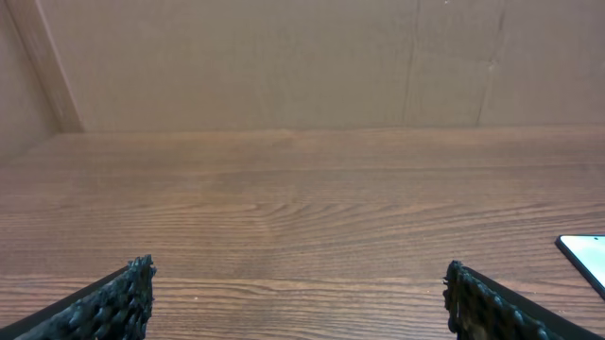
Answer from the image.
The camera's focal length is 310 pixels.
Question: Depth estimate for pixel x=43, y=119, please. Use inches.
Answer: About 24.7 inches.

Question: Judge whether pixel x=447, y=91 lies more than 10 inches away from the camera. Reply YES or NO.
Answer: YES.

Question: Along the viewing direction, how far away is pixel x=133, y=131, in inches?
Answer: About 25.2 inches.

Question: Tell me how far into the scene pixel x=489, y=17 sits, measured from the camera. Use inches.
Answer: About 20.2 inches.

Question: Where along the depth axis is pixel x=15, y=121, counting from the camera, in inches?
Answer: About 22.7 inches.

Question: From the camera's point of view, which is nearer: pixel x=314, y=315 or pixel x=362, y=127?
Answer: Pixel x=314, y=315.

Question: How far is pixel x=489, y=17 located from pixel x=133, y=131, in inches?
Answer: About 27.7 inches.

